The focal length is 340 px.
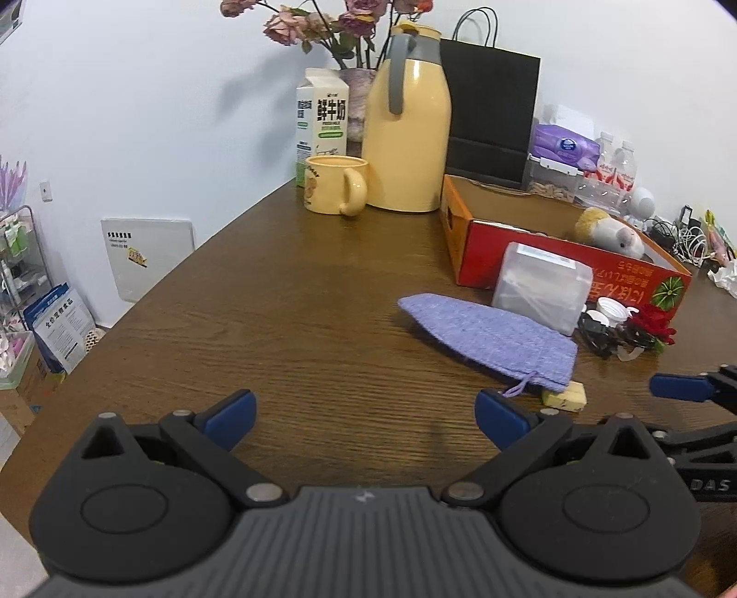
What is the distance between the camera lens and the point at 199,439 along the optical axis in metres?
0.077

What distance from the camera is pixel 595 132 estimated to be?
23.30 inches

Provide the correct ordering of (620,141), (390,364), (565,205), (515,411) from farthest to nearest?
(620,141), (565,205), (390,364), (515,411)

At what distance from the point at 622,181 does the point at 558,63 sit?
1.009 feet

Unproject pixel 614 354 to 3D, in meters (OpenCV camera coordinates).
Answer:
(0.236, 0.045, 0.263)

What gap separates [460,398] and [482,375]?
0.031 metres

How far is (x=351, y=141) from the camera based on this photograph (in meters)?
0.591

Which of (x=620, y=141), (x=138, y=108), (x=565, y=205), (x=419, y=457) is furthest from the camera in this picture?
(x=138, y=108)

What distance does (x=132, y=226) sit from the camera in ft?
2.949

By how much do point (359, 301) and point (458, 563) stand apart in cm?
27.3

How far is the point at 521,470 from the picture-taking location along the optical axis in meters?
0.065

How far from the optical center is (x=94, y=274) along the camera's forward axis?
104.2 centimetres

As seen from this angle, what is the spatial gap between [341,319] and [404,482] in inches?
5.96

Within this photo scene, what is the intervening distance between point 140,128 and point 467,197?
903 mm

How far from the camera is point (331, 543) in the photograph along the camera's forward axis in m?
0.046

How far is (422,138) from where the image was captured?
1.535 ft

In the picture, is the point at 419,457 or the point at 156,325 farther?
the point at 156,325

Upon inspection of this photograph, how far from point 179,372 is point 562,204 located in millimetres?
570

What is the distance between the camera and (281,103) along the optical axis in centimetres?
68.1

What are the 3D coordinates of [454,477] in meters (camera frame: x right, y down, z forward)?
(0.049, 0.093, 0.169)

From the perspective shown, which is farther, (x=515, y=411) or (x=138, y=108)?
(x=138, y=108)

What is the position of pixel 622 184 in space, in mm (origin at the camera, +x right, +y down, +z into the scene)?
(593, -287, 597)

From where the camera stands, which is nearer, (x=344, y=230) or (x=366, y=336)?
(x=366, y=336)
